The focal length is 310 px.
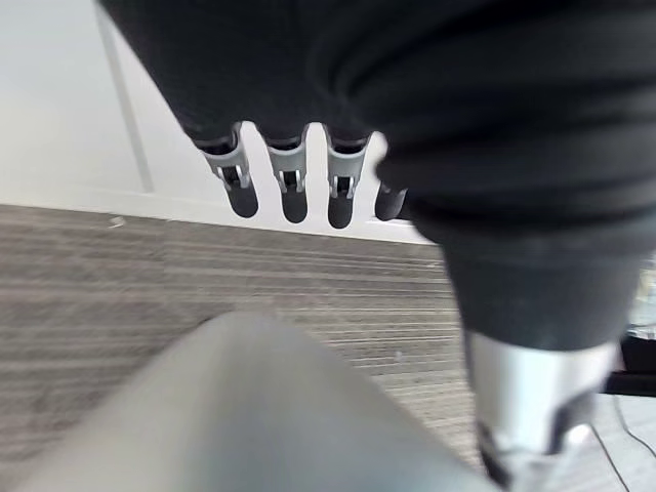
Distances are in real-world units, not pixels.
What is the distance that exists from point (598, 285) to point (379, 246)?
67.7 centimetres

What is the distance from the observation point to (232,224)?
0.618 metres

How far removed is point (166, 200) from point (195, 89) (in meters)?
0.587

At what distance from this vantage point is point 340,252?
68.5 centimetres

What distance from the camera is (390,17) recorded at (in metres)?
0.042

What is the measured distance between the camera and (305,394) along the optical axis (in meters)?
0.185

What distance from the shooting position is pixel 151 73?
2.60 inches

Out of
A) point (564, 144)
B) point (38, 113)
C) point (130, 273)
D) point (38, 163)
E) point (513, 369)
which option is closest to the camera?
point (564, 144)

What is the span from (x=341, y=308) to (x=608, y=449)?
2.650ft

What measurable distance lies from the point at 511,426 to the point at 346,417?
0.099m

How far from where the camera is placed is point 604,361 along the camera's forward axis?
0.210 feet

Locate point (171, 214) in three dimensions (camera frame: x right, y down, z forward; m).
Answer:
(-0.307, -0.075, 0.578)

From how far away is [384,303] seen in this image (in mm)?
687

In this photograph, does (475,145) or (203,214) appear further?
(203,214)

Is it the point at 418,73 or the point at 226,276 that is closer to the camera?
the point at 418,73

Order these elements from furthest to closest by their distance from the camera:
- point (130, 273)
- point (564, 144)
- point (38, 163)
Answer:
1. point (130, 273)
2. point (38, 163)
3. point (564, 144)

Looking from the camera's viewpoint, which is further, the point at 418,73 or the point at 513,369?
the point at 513,369

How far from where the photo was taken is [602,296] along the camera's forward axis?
53 millimetres

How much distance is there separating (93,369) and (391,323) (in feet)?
1.758

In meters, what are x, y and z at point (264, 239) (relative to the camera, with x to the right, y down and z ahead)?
(-0.146, -0.032, 0.632)

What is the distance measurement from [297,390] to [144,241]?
1.623 feet

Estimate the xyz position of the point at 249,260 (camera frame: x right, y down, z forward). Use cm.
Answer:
(-17.1, 1.2, 61.0)

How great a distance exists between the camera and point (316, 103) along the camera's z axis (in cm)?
6.3
